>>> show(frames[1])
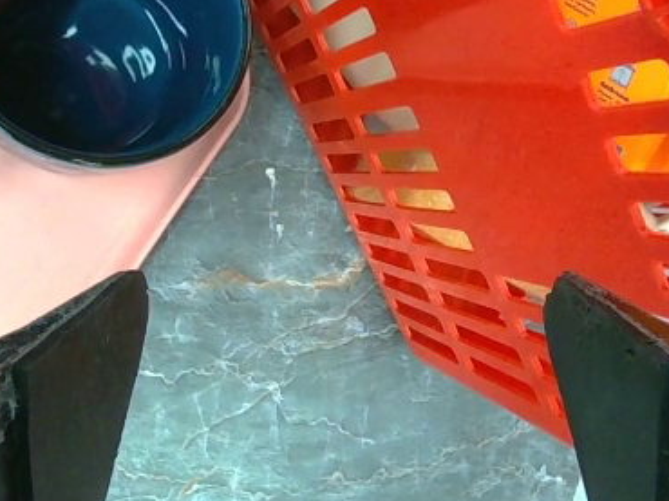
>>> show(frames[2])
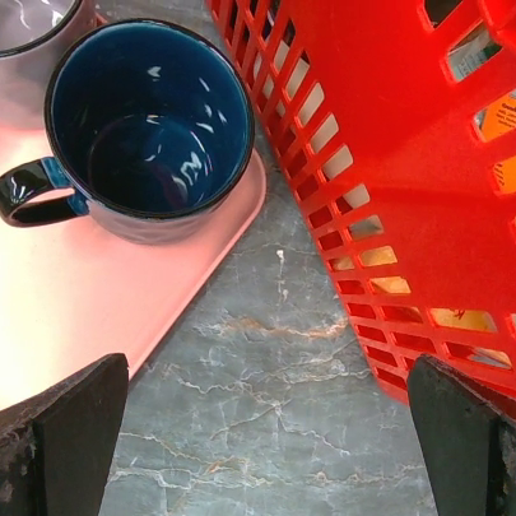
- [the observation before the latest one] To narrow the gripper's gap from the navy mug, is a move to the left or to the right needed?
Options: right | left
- left
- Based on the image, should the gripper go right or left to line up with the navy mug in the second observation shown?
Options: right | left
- left
